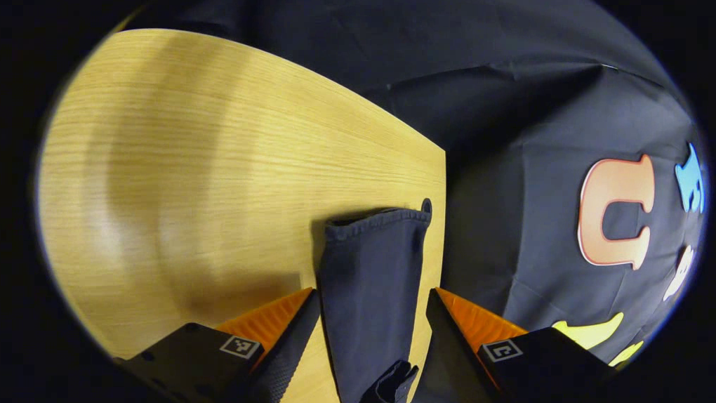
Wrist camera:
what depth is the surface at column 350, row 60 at Approx. 48.6 cm.
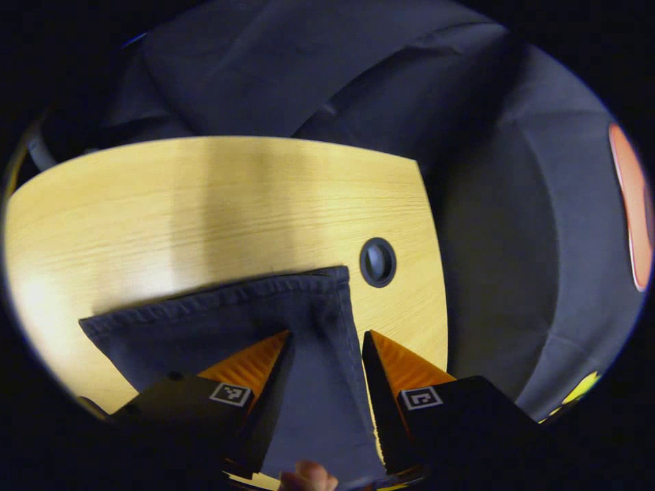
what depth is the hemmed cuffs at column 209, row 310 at Approx. 11.6 cm.
